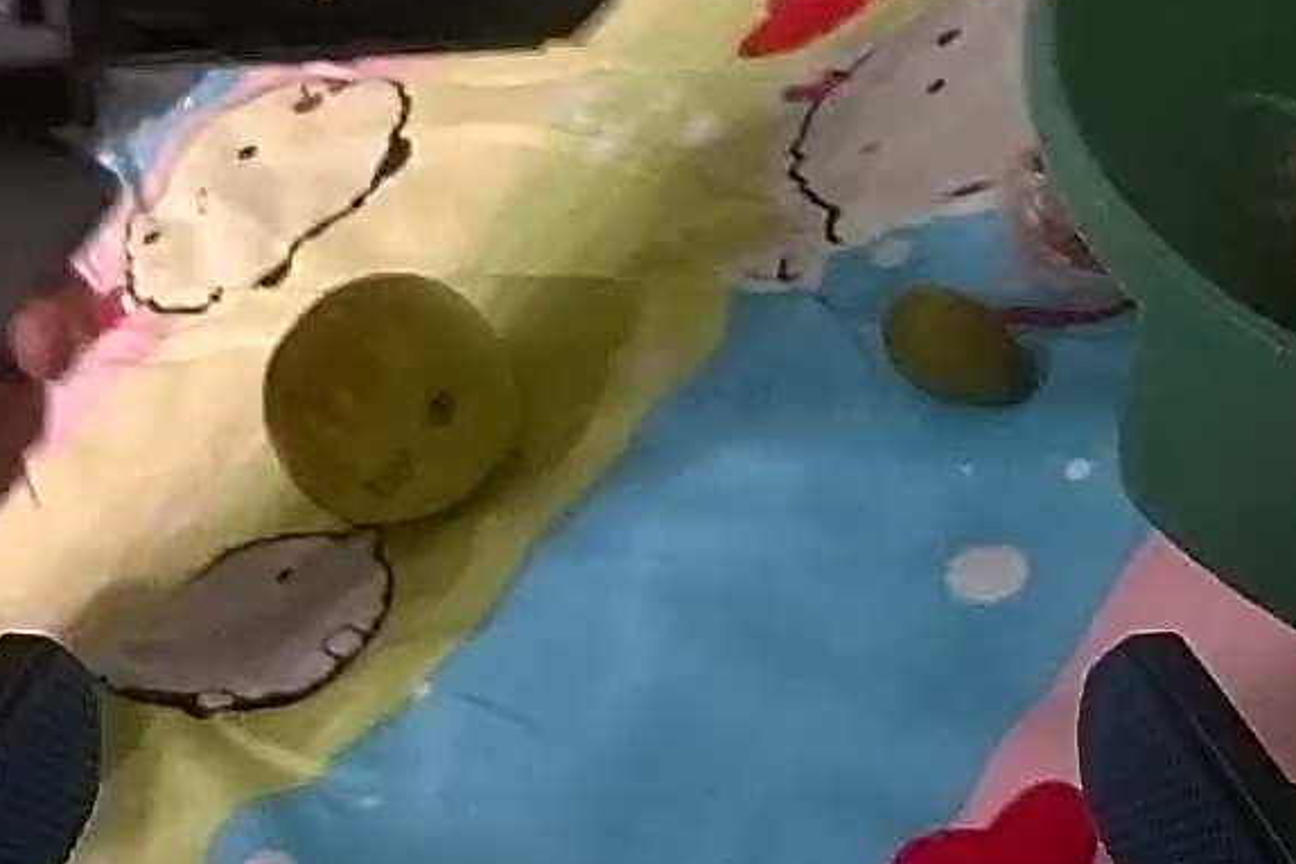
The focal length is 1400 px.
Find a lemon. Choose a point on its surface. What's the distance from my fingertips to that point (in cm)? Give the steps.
Where the fingertips would meet: at (606, 651), depth ≈ 12.9 cm
Lemon: at (384, 380), depth ≈ 28.0 cm
Forward = object depth − fingertip depth = 28.0 − 12.9 = 15.1 cm
Right of the fingertips ≈ -4.4 cm
Down from the fingertips ≈ -1.4 cm
Total distance = √(forward² + right² + down²) = √(15.1² + (-4.4)² + (-1.4)²) = 15.8 cm
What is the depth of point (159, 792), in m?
0.270
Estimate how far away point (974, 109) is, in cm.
30.5
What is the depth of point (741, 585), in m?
0.237
